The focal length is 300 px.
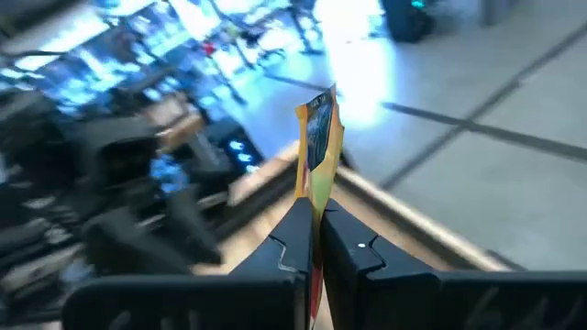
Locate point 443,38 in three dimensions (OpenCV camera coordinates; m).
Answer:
(1.449, -1.216, 2.835)

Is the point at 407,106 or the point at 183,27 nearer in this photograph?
the point at 407,106

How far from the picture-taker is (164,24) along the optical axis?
3428mm

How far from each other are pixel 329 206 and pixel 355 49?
396.6 cm

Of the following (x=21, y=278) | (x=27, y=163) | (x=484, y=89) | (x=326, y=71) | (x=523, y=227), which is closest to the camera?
(x=21, y=278)

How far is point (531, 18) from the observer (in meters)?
2.377

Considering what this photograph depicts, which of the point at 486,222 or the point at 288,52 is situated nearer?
the point at 486,222

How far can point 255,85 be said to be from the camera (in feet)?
13.261

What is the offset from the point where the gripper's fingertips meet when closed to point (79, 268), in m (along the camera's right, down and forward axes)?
(-0.159, 0.054, 0.097)

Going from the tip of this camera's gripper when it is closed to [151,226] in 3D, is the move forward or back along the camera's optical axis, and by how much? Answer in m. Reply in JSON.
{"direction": "forward", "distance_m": 0.134}

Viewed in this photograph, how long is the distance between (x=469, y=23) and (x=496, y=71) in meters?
1.060

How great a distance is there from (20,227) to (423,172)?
5.639 feet

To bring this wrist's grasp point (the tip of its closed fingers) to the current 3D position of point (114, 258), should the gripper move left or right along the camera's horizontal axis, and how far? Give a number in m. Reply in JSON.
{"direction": "left", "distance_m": 0.135}

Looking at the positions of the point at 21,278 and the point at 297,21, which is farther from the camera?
the point at 297,21

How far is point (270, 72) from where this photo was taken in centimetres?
411.8

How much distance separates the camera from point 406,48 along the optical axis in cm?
304.5

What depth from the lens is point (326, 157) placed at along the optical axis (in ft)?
0.327

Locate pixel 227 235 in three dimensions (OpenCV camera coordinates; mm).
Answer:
(-138, 148, 632)

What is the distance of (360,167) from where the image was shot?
192.0 cm

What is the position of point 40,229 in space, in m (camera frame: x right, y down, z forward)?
(-0.165, 0.042, 0.194)

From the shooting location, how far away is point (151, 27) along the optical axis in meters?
3.378

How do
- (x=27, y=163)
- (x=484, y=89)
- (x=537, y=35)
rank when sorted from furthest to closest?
(x=537, y=35)
(x=484, y=89)
(x=27, y=163)

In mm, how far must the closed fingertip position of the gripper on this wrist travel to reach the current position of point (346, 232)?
31

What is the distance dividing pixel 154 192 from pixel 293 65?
395.2 cm

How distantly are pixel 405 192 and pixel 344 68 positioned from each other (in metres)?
2.202

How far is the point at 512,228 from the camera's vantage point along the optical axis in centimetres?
120.1

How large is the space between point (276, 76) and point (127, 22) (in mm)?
1800
